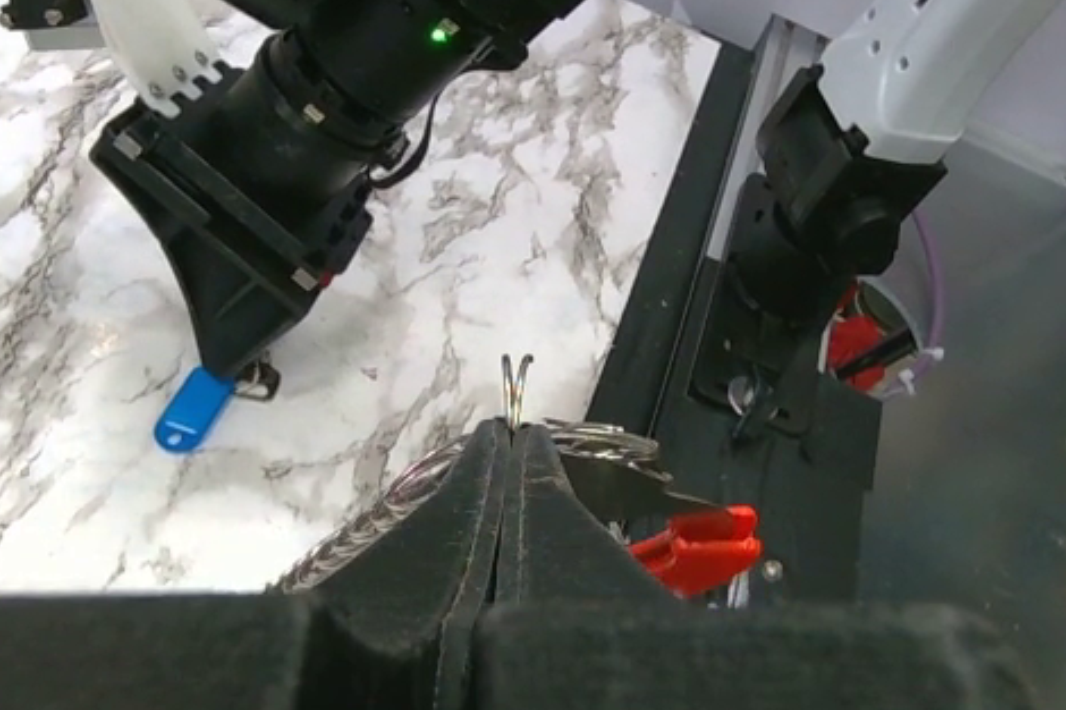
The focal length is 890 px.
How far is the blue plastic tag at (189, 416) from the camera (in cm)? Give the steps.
True span ≈ 3.9 cm
Endpoints: (167, 450), (216, 377)
Apparent span = √((216 - 167)² + (450 - 377)²) = 88 px
Depth = focal length · true span / apparent span = 890 · 3.9 / 88 = 39.4 cm
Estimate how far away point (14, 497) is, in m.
0.362
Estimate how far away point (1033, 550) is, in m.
0.496
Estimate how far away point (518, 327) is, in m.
0.486
